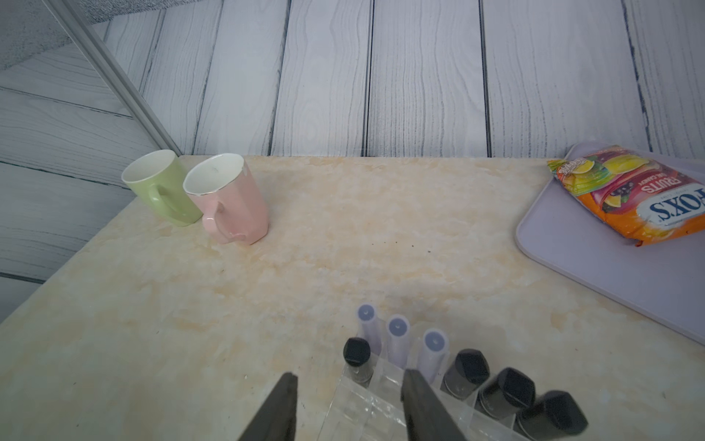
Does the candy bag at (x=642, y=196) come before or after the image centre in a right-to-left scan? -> before
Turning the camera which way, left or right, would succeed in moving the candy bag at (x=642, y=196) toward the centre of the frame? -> right
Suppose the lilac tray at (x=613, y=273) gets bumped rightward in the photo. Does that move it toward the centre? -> no
